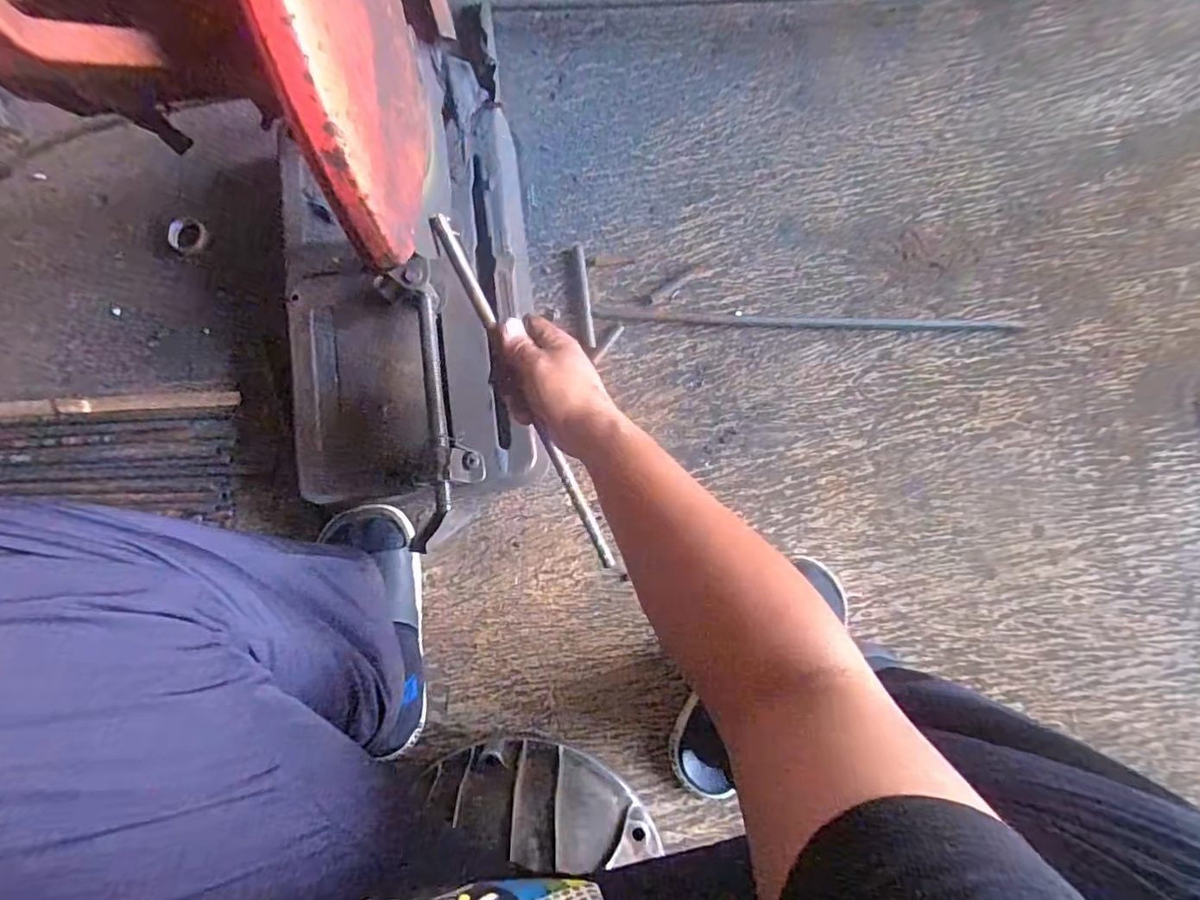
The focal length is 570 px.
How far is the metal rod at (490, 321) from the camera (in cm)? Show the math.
Endpoints: (435, 214), (612, 570)
Real size: about 35.0 cm
Apparent size = sqrt((612 - 435)^2 + (570 - 214)^2) = 398 px
Distance from the camera = focal length * real size / apparent size = 570 * 35.0 / 398 = 50.1 cm
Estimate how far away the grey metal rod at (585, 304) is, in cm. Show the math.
Endpoints: (578, 245), (591, 349)
Real size: about 12.5 cm
Apparent size = sqrt((591 - 578)^2 + (349 - 245)^2) = 105 px
Distance from the camera = focal length * real size / apparent size = 570 * 12.5 / 105 = 67.9 cm
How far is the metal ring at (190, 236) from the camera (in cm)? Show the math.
Endpoints: (166, 236), (210, 236)
Real size: about 5.3 cm
Apparent size = 210 - 166 = 44 px
Distance from the camera = focal length * real size / apparent size = 570 * 5.3 / 44 = 68.7 cm
